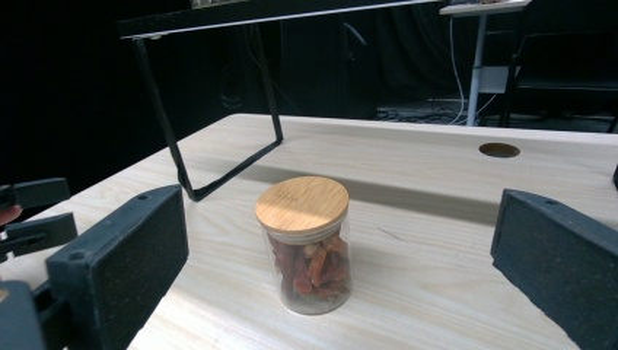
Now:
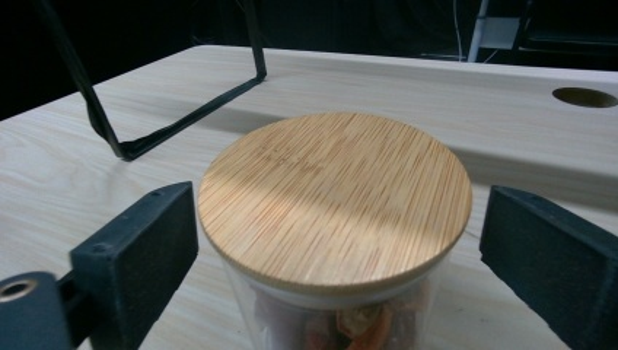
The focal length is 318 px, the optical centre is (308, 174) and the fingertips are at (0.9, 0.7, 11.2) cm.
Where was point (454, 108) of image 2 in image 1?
[408, 160]
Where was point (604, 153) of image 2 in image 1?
[492, 189]
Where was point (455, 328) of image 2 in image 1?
[375, 279]
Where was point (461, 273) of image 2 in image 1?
[385, 255]
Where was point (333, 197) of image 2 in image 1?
[300, 208]
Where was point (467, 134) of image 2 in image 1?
[411, 179]
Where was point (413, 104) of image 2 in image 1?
[381, 158]
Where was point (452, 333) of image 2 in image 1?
[373, 281]
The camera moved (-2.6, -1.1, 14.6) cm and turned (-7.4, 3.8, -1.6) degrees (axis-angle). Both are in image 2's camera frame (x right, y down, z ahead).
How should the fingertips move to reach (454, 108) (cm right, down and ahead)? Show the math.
Same point in image 1: (408, 160)
Lens distortion: small
With the camera's turn undone = (408, 160) rotated by (7.4, -3.8, 1.6) degrees = (387, 122)
Shift in x = 387 - 454 = -67 px
Pixels from centre = 387 - 308 = 79 px
Depth = (focal length * move right - pixels from centre * move ahead) / shift = (318 * (-2.6) - 79 * 14.6) / (-67) = (-826.8 - 1153.4) / (-67) = -1980.2 / (-67) = 29.6 cm
Right of the camera = (x - centre x) * depth / focal length = (454 - 308) * 29.6 / 318 = 13.6 cm
Down from the camera = (y - centre y) * depth / focal length = (108 - 174) * 29.6 / 318 = -6.1 cm
From the fingertips = (right, down, depth) - fingertips = (13.6, -6.1, 29.6) - (0.9, 0.7, 11.2) = (12.7, -6.8, 18.4) cm
Between the fingers? no
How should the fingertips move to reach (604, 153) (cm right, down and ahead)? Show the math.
Same point in image 1: (492, 189)
Lens distortion: small
With the camera's turn undone = (492, 189) rotated by (7.4, -3.8, 1.6) degrees = (465, 153)
Shift in x = 465 - 604 = -139 px
Pixels from centre = 465 - 308 = 157 px
Depth = (focal length * move right - pixels from centre * move ahead) / shift = (318 * (-2.6) - 157 * 14.6) / (-139) = (-826.8 - 2292.2) / (-139) = -3119 / (-139) = 22.4 cm
Right of the camera: about 21.1 cm
Down from the camera: about -1.5 cm
From the fingertips = (right, down, depth) - fingertips = (21.1, -1.5, 22.4) - (0.9, 0.7, 11.2) = (20.2, -2.2, 11.2) cm
Between the fingers? no
